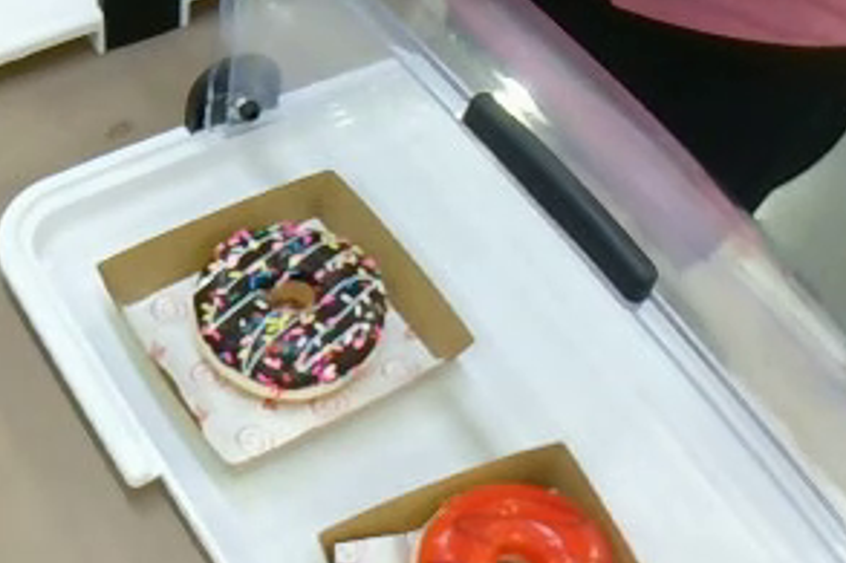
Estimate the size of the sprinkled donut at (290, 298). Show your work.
Real span ≈ 9.1 cm
Edges: (194, 311), (385, 311)
Apparent span = 385 - 194 = 191 px
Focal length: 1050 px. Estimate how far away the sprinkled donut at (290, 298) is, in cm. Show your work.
Depth = focal length × real span / apparent span = 1050 × 9.1 / 191 = 50.0 cm
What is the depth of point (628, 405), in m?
0.533
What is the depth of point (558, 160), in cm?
34.0
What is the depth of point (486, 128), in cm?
35.4
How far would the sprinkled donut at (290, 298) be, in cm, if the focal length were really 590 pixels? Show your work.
Depth = focal length × real span / apparent span = 590 × 9.1 / 191 = 28.1 cm
